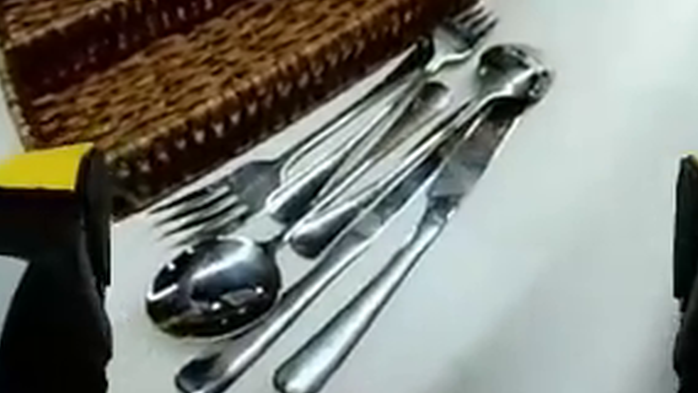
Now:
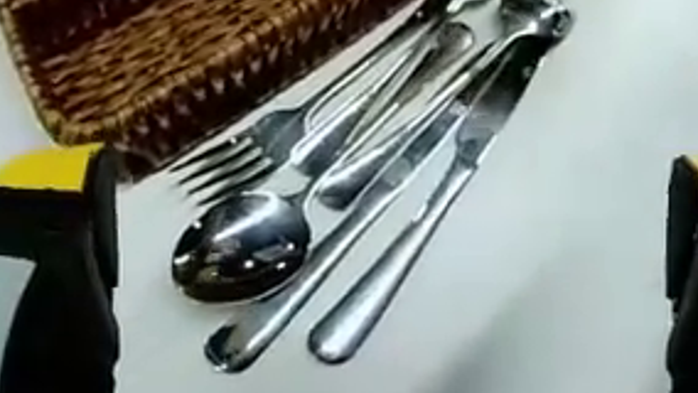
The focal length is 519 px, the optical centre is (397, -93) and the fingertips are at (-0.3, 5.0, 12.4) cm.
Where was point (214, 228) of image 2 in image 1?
[188, 268]
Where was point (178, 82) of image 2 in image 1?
[160, 131]
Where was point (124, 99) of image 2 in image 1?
[109, 141]
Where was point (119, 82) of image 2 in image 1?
[105, 124]
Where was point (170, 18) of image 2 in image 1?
[157, 66]
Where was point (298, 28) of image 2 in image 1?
[277, 84]
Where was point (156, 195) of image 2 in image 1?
[135, 235]
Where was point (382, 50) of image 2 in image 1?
[360, 106]
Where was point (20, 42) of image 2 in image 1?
[12, 82]
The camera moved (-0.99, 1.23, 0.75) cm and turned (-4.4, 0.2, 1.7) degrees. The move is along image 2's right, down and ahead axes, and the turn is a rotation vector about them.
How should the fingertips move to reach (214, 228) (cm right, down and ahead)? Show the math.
Match in image 1: (188, 268)
Lens distortion: too large to triangulate
Estimated depth ≈ 15.8 cm
Right of the camera ≈ -6.8 cm
Down from the camera ≈ 12.0 cm
From the fingertips = (right, down, depth) − fingertips = (-6.8, 12.0, 15.8) − (-0.3, 5.0, 12.4) = (-6.5, 7.0, 3.4) cm
If I closed now, would that point be between the fingertips? no
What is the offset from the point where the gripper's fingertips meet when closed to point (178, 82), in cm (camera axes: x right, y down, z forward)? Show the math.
Match in image 1: (160, 131)
Lens distortion: too large to triangulate
Estimated depth ≈ 17.6 cm
Right of the camera ≈ -8.3 cm
Down from the camera ≈ 6.6 cm
From the fingertips = (right, down, depth) − fingertips = (-8.3, 6.6, 17.6) − (-0.3, 5.0, 12.4) = (-8.0, 1.6, 5.2) cm
If I closed now, would that point be between the fingertips? no
